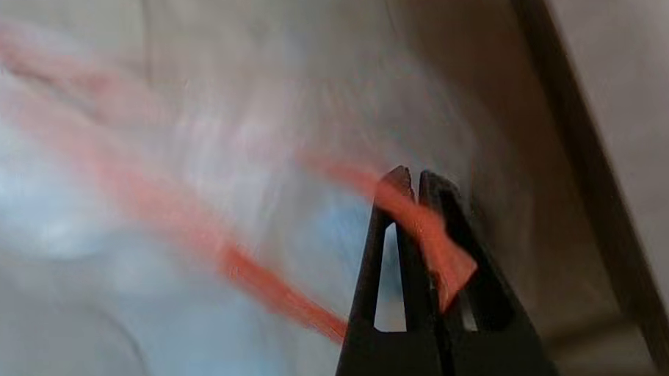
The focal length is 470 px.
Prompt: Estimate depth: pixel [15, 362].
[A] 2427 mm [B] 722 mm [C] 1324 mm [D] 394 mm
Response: [D] 394 mm

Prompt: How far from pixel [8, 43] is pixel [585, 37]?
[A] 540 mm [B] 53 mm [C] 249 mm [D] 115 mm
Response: [A] 540 mm

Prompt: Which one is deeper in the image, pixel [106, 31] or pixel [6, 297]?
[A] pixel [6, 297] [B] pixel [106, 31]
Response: [B] pixel [106, 31]

